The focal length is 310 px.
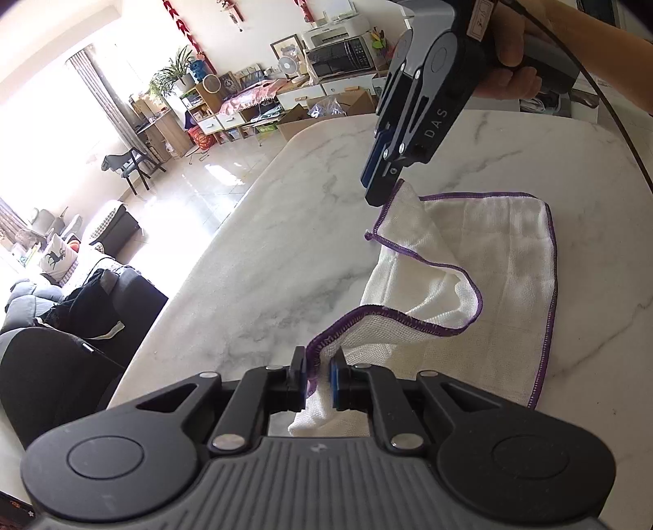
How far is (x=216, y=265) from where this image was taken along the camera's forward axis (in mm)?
344

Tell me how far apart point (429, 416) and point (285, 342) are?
17.4 cm

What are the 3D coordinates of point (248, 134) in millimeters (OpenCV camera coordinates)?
(-724, -1517, 2824)

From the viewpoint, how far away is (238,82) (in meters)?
2.547

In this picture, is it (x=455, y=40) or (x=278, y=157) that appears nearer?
(x=455, y=40)

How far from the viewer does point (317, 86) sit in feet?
6.311

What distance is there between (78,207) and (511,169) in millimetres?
4768

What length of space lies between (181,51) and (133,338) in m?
3.185

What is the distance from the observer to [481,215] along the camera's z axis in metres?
0.230

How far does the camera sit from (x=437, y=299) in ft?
0.609

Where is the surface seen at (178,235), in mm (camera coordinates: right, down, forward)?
(-1096, -353, 2185)

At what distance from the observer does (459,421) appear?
62 mm

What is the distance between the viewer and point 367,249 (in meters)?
0.263

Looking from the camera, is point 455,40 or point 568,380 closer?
point 455,40

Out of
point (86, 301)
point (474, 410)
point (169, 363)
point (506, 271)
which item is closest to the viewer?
point (474, 410)

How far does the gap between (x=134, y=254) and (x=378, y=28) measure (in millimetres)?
2703

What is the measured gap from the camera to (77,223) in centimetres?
300.6

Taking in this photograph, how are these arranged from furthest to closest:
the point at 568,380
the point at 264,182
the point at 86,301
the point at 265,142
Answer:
the point at 265,142 > the point at 86,301 > the point at 264,182 > the point at 568,380

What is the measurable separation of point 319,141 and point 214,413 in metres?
0.435

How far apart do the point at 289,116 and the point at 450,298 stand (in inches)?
83.02

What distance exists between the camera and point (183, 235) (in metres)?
2.154

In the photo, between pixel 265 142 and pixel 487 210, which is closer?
pixel 487 210

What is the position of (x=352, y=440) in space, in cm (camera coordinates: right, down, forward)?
(0.7, 3.5, 6.0)
